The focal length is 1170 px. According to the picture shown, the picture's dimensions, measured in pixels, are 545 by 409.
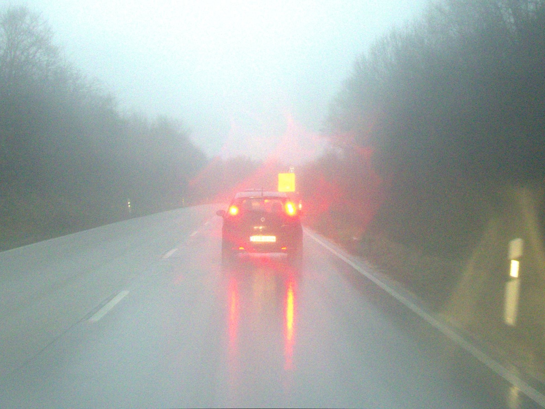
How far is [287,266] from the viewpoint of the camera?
75.1 ft

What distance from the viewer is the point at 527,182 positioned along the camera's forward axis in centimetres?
1290

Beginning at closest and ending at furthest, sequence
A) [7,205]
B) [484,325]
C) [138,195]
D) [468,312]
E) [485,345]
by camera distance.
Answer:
[485,345]
[484,325]
[468,312]
[7,205]
[138,195]

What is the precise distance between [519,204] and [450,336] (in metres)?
1.64

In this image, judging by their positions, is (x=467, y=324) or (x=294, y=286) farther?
(x=294, y=286)

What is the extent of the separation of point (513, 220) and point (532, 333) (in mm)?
1263

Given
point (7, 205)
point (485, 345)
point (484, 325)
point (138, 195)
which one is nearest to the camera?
point (485, 345)

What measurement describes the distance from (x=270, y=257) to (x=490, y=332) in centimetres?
1055

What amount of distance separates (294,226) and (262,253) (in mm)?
820

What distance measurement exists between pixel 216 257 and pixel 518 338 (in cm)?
1088

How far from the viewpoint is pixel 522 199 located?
13.0 m

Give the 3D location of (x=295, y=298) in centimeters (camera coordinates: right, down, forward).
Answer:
(45, 182, 2290)

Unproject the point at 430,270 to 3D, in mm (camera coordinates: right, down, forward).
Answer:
(2795, 1159, 20778)

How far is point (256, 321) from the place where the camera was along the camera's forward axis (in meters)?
23.0

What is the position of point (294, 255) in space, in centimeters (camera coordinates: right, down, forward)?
(43, 99, 2296)

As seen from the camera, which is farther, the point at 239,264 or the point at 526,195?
the point at 239,264

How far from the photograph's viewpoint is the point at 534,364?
10570 mm

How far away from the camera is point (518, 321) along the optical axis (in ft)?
42.0

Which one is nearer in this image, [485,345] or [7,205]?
[485,345]

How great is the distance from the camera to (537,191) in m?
12.9

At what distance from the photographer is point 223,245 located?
75.9 ft

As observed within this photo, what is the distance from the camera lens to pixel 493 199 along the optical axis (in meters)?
12.9

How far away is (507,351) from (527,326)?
68.4 inches
